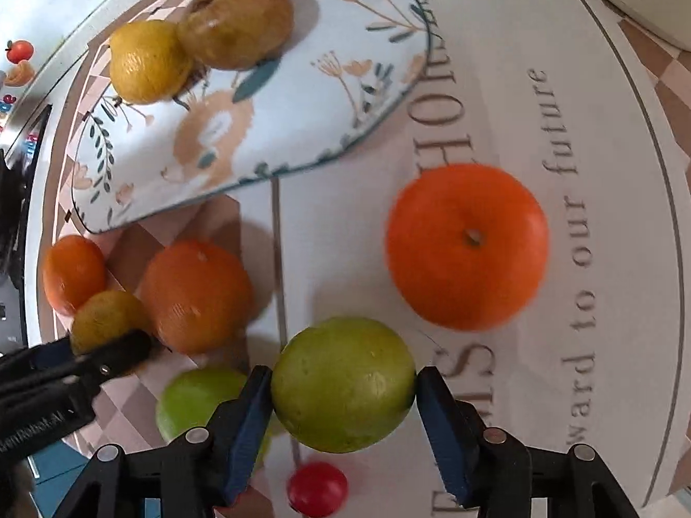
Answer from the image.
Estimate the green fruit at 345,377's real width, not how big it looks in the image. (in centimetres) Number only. 4.6
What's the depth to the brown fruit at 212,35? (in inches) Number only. 4.4
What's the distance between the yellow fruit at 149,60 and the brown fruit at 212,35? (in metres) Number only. 0.051
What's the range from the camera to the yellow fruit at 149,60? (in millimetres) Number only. 125
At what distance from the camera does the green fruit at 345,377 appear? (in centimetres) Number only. 9.0
